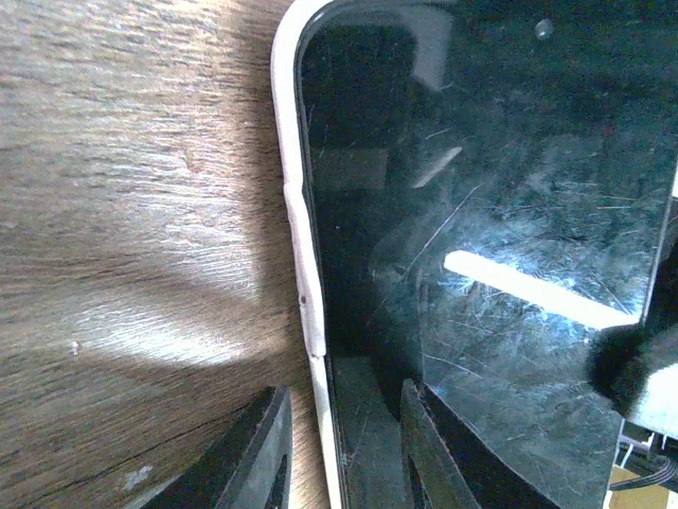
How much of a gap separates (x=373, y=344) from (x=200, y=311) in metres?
0.04

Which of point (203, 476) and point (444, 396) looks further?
point (444, 396)

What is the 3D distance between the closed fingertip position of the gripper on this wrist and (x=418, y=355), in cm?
2.4

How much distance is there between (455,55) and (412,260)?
4.6 cm

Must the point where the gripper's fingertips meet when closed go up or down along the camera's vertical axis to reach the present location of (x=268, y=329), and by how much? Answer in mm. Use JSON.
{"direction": "up", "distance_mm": 19}

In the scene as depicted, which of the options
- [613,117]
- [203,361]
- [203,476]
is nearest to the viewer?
[203,476]

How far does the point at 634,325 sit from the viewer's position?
0.12 meters

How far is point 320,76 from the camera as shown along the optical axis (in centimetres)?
8.2

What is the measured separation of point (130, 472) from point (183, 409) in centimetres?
1.3

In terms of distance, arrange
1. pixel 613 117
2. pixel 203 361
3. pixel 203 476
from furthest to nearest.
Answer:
pixel 613 117 > pixel 203 361 > pixel 203 476

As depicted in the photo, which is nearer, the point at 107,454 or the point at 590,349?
the point at 107,454

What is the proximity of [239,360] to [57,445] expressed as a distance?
0.108 ft

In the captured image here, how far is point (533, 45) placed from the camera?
9.2 centimetres

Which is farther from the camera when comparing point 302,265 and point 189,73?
point 302,265

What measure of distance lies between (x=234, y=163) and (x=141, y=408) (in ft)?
0.15

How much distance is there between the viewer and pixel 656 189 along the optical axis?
4.32 inches

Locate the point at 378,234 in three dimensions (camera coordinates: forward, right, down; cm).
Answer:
(9.6, 0.8, -0.5)

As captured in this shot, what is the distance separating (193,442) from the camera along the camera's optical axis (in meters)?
0.08

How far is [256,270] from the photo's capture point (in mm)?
84

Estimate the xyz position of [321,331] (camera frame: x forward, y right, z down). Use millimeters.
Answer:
(96, -5, 17)

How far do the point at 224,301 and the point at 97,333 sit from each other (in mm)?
22

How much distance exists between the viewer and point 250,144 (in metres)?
0.08

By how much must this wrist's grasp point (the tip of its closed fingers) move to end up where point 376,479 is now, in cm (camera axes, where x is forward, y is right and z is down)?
(2.2, 0.9, 2.8)

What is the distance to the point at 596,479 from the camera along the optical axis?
13.8 centimetres

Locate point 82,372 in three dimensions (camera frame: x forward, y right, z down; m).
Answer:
(0.062, -0.040, 0.017)

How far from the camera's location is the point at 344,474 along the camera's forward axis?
0.12 metres

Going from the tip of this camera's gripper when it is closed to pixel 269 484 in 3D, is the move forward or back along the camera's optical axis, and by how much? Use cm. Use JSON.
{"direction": "back", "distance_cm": 2.0}
